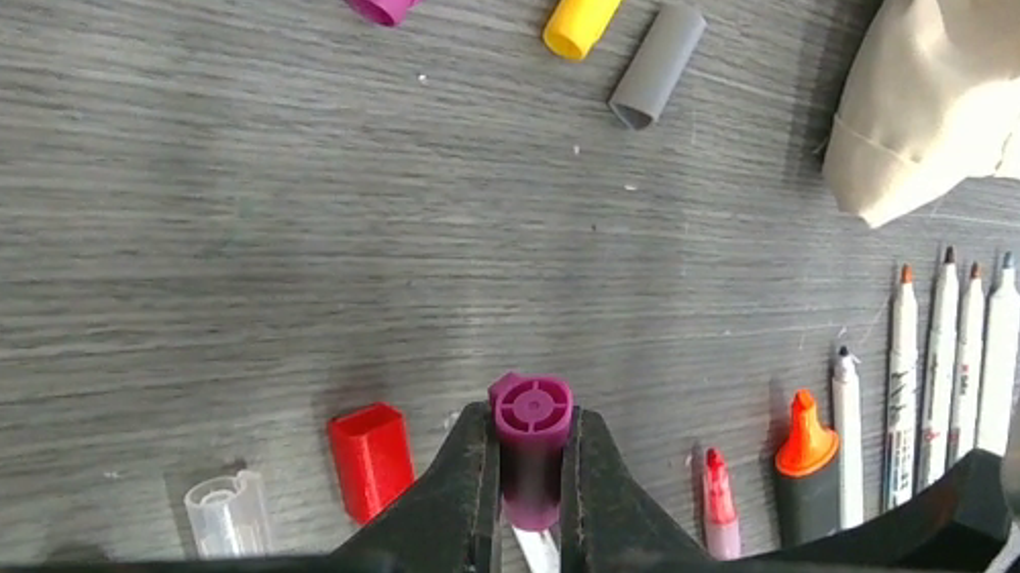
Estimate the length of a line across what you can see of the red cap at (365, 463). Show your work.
Real size ≈ 1.5 cm
Opposite edges: (338, 470), (410, 454)
Apparent size = √((410 - 338)² + (470 - 454)²) = 74 px
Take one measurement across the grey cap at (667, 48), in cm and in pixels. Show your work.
Real size ≈ 3.2 cm
Opposite edges: (625, 123), (691, 7)
Apparent size = √((691 - 625)² + (123 - 7)²) = 133 px
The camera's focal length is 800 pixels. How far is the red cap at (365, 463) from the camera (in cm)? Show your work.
Distance from the camera = focal length × real size / apparent size = 800 × 1.5 / 74 = 16.2 cm
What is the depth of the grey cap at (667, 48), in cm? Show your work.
Distance from the camera = focal length × real size / apparent size = 800 × 3.2 / 133 = 19.2 cm
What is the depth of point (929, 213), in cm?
31.5
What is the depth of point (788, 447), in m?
0.27
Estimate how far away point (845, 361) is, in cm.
28.8
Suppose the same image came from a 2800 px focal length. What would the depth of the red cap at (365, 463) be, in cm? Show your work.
Distance from the camera = focal length × real size / apparent size = 2800 × 1.5 / 74 = 56.8 cm
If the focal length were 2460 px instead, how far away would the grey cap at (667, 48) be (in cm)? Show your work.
Distance from the camera = focal length × real size / apparent size = 2460 × 3.2 / 133 = 59.2 cm
